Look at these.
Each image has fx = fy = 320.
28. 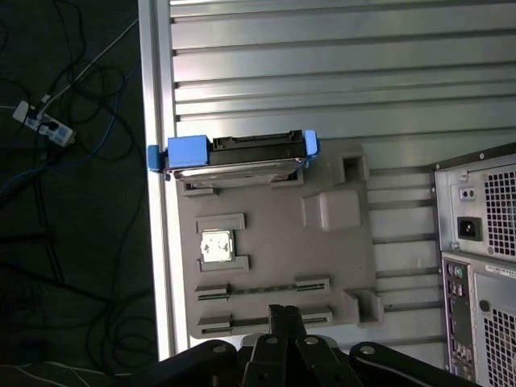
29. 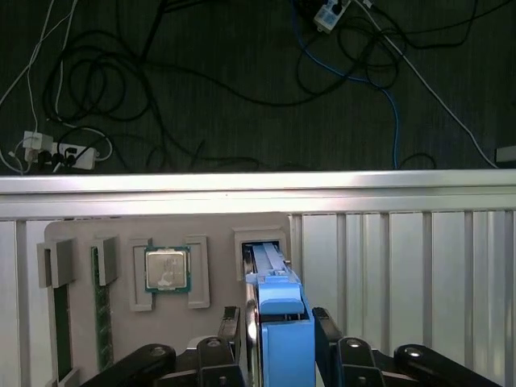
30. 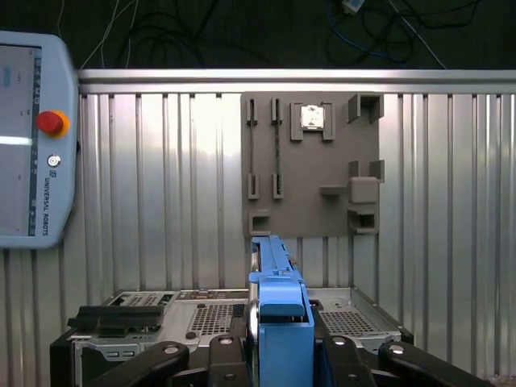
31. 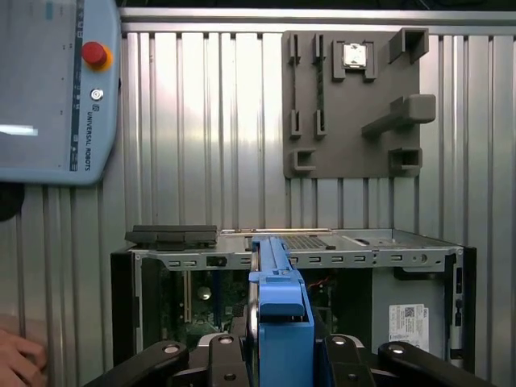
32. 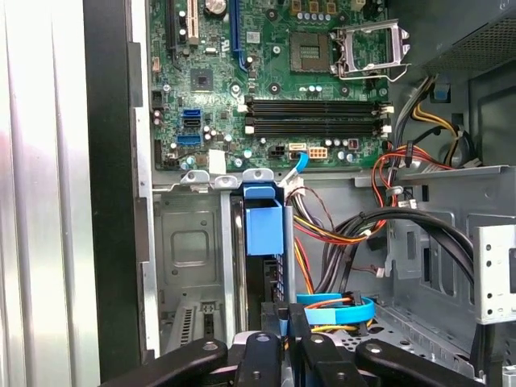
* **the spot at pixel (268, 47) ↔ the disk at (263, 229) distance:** 22.8 centimeters
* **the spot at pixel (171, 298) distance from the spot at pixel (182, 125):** 17.5 centimeters
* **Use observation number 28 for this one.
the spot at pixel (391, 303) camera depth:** 36.7 centimeters
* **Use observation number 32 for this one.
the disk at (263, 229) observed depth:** 18.1 centimeters
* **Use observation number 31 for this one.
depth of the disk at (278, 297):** 12.0 centimeters
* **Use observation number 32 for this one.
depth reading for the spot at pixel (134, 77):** 15.8 centimeters
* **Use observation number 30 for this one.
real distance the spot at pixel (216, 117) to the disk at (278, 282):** 39.0 centimeters
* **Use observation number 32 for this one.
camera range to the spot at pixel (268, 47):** 32.8 centimeters
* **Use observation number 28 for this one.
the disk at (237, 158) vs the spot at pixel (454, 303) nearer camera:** the disk at (237, 158)
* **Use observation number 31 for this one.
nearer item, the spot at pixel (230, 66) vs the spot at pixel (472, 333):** the spot at pixel (472, 333)
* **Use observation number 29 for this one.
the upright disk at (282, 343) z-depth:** 11.9 centimeters
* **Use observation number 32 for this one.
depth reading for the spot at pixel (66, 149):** 30.9 centimeters
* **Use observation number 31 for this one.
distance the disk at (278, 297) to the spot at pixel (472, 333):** 30.8 centimeters
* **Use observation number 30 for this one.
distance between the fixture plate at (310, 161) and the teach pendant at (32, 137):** 39.4 centimeters
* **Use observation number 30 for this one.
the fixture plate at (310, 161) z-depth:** 47.7 centimeters
